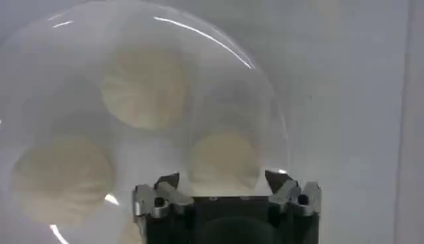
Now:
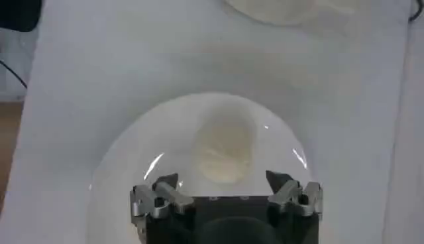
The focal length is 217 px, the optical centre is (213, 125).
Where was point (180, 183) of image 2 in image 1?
[91, 133]
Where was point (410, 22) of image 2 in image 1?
out of view
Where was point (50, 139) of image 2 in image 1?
out of view
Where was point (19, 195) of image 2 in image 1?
out of view
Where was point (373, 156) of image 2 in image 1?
[375, 77]
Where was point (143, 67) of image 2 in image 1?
out of view
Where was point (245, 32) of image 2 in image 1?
out of view
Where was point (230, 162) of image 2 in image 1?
[160, 99]
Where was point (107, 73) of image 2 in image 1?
out of view
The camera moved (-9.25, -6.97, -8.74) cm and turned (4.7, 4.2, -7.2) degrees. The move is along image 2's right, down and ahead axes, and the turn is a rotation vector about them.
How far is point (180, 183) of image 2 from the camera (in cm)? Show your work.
Same point in image 1: (91, 133)
Lens distortion: small
With the camera's turn undone = (91, 133) rotated by (-4.7, -4.2, 7.2) degrees = (67, 134)
Shift in x = 67 - 180 = -113 px
Pixels from centre = 67 - 213 = -146 px
Depth = (focal length · move right - pixels from centre · move ahead) / shift = (217 · (-9.25) - (-146) · (-8.74)) / (-113) = (-2007.25 - 1276.04) / (-113) = -3283.29 / (-113) = 29.1 cm
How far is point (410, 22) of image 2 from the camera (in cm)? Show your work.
Same point in image 1: out of view, so can't triangulate
Estimated depth ≈ 42.0 cm
